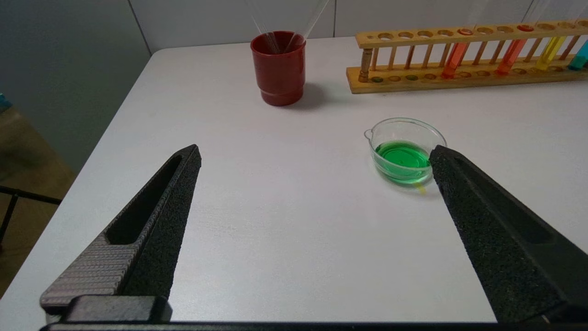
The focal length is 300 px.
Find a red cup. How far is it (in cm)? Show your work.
Position in the image: (278, 67)
Endpoints: (255, 69), (304, 70)
Apparent size = √((304 - 255)² + (70 - 69)²) = 49 px
Actual size ≈ 7.3 cm
Depth = focal length · actual size / apparent size = 300 · 7.3 / 49 = 44.7 cm
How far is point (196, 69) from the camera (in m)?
0.558
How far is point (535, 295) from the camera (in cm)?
6.8
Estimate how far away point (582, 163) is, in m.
0.362
